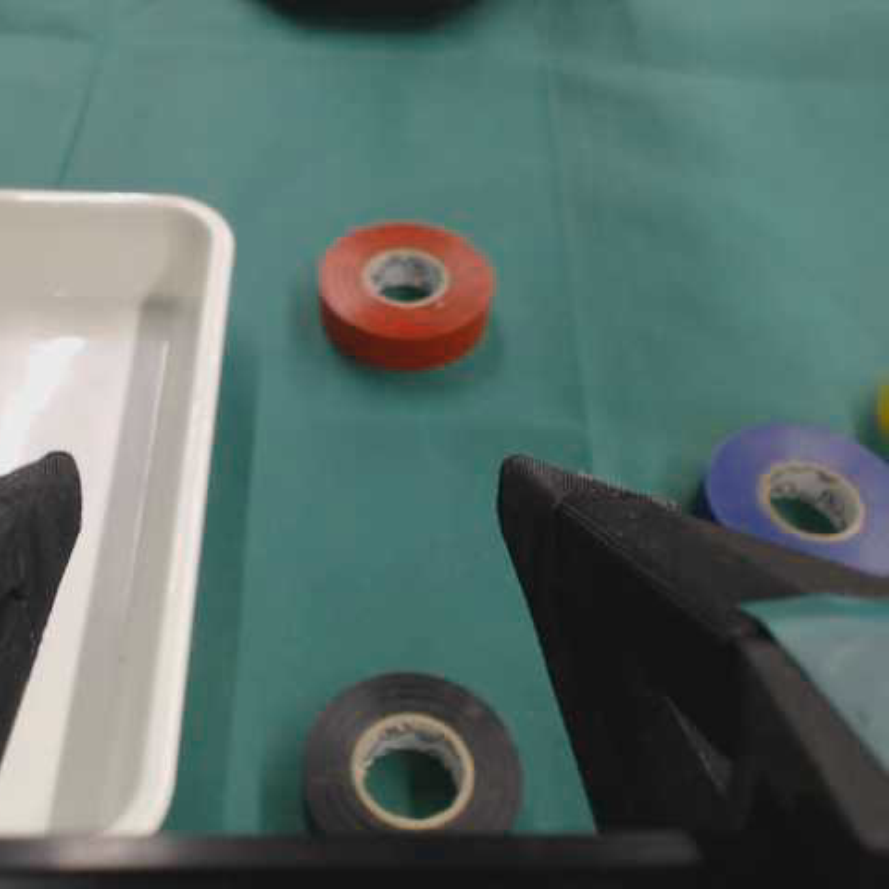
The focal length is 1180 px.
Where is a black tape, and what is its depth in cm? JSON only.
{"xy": [397, 704], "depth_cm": 37.5}
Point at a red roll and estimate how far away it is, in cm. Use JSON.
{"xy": [410, 287], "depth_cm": 53.0}
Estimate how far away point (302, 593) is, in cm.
42.4
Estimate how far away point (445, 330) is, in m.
0.486
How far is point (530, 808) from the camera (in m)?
0.373
